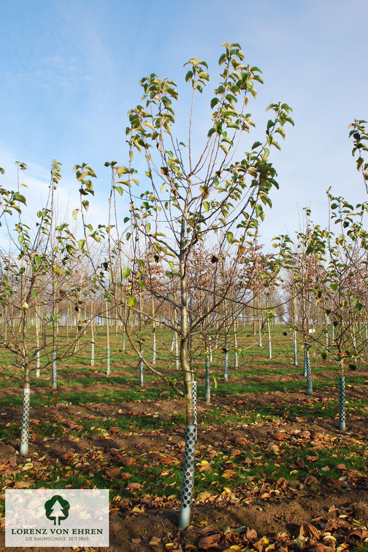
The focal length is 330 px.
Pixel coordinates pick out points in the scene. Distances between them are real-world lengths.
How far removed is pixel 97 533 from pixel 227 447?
296 centimetres

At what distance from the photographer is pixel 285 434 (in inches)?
259

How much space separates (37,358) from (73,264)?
824cm

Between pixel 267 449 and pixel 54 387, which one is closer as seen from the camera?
pixel 267 449

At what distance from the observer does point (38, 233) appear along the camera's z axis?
5.84 metres

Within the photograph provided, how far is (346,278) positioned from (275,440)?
3.44 m

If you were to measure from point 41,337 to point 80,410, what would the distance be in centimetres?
246

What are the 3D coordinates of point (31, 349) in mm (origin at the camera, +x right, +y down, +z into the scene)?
(-2812, 1353, 6012)

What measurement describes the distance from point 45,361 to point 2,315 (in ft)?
25.0

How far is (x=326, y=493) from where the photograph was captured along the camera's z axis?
14.4 feet

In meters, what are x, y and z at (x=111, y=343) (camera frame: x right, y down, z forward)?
(-4.98, 4.66, 22.45)

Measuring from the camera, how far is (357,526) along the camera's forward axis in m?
3.61

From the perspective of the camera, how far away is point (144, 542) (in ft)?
11.4

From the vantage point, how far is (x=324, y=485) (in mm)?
4621

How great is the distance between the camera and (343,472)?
4.98 m

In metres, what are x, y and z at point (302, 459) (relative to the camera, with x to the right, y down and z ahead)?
(1.99, 3.07, 5.43)

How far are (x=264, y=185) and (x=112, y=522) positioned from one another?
4.16 metres

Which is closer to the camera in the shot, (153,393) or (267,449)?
(267,449)

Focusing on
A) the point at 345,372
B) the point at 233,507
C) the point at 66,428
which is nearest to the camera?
the point at 233,507

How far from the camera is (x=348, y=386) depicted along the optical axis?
10.5m

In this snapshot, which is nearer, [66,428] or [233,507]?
[233,507]

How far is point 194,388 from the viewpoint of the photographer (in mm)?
4344

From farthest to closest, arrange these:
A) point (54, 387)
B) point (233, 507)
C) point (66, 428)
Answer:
1. point (54, 387)
2. point (66, 428)
3. point (233, 507)
